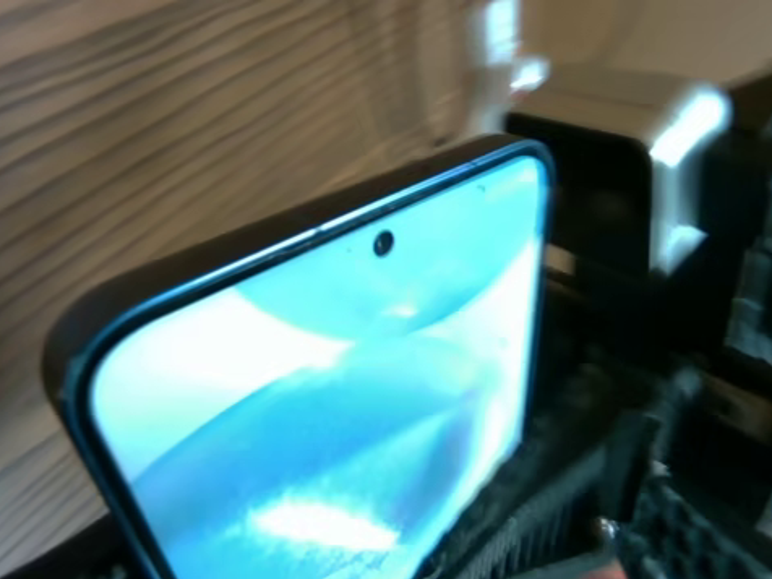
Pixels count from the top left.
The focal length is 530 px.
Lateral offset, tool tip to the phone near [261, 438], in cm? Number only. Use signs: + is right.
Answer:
-1.8
